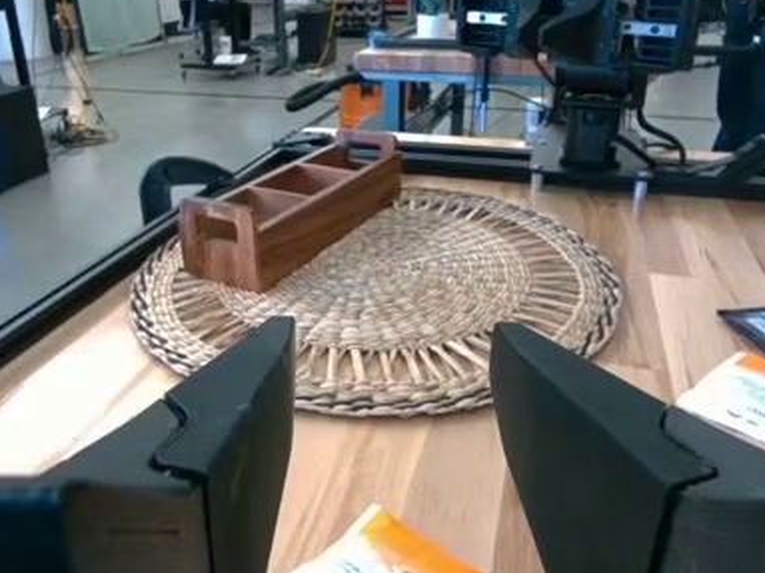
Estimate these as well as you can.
The straight-line distance between the gripper tips and the brown wooden box located at (252, 234) is 36.8 cm.
